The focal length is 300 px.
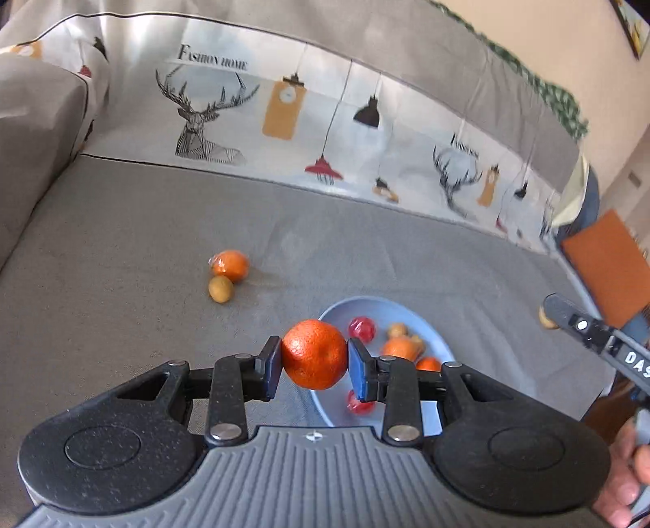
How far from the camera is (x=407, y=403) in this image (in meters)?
0.072

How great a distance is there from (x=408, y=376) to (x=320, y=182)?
19.30 inches

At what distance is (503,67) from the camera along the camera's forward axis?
1.800 ft

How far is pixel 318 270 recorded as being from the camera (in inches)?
15.60

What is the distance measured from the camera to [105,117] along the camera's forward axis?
1.258 feet

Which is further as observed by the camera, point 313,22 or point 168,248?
point 313,22

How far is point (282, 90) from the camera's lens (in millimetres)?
486

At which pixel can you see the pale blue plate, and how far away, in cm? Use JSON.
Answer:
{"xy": [437, 340], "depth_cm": 35.8}

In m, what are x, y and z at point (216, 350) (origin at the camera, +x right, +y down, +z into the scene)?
(-0.096, 0.076, 0.268)

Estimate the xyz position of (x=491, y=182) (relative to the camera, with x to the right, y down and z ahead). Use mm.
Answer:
(506, -256, 749)

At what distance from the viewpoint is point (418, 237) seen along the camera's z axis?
1.797ft

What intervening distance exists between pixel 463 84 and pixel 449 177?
0.823 feet

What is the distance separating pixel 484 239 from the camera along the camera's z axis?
690 mm

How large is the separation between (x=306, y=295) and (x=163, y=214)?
209 millimetres

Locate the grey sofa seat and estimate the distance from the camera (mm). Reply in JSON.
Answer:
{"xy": [122, 244], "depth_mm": 292}

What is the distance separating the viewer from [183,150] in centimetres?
44.7

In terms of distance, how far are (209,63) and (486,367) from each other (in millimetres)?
682

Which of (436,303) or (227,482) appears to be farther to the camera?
(436,303)

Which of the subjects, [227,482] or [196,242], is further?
[196,242]
